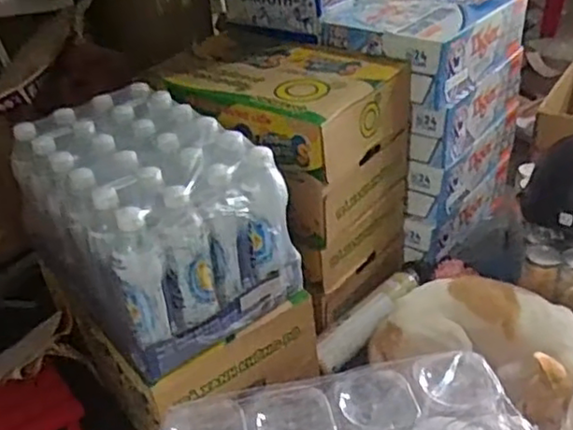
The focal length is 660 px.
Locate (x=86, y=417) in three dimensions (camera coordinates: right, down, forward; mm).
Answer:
(-322, 326, 1058)

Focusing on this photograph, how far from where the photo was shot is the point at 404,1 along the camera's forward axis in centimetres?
127.7

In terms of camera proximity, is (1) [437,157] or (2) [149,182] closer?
(2) [149,182]

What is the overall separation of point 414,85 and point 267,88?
263mm

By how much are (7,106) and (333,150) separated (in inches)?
24.46

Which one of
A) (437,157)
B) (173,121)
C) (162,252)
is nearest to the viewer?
(162,252)

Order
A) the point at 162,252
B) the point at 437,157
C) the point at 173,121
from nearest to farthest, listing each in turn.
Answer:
the point at 162,252, the point at 173,121, the point at 437,157

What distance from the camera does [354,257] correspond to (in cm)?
117.1

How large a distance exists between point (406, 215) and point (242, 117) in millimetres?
424

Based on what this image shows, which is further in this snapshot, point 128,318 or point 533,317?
point 533,317

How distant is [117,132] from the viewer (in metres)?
0.971

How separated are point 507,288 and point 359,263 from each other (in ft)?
0.841

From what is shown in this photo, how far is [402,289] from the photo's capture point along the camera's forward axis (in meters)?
1.189

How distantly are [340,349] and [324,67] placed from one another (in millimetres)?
475

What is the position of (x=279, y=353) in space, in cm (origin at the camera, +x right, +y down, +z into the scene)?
(-1.1, 20.4, 96.6)

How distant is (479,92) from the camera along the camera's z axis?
1247mm

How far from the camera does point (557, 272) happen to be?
1095 millimetres

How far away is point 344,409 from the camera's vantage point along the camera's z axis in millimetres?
732

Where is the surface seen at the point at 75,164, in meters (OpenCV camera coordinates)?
(-0.291, -0.069, 0.903)

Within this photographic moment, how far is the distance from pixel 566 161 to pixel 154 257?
73.7 centimetres

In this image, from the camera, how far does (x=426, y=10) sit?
1.210 meters

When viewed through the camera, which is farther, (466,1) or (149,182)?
(466,1)

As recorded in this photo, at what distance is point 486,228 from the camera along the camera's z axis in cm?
146.7
